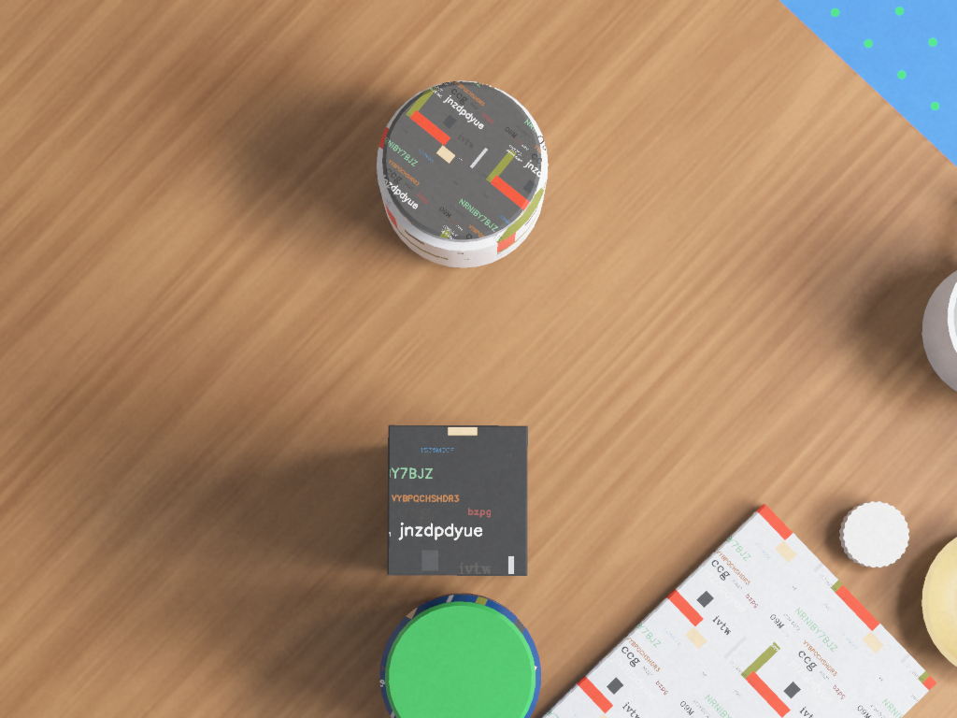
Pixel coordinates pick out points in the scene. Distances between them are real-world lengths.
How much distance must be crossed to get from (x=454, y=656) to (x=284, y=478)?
0.164 metres

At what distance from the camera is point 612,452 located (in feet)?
4.868

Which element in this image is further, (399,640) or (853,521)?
(853,521)

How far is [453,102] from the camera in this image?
4.557ft

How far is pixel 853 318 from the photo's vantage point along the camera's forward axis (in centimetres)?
148.9

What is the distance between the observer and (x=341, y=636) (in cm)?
147.7

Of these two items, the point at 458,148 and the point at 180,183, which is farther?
the point at 180,183

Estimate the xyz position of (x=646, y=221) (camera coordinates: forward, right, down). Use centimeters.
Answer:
(149.3, 9.0, -7.4)

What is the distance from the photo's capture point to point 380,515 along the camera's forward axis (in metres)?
1.481

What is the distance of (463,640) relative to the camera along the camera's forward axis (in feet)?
4.511

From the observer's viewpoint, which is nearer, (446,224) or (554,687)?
(446,224)

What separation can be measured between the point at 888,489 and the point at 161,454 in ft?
1.268

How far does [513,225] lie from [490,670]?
222 mm

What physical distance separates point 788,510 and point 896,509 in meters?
0.058

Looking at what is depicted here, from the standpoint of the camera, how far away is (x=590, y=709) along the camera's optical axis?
1.462m

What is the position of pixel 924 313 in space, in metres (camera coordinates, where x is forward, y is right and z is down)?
(1.487, 0.238, -0.024)

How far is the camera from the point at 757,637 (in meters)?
1.465

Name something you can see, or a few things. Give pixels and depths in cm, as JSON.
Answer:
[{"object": "box", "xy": [457, 500], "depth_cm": 128.5}]
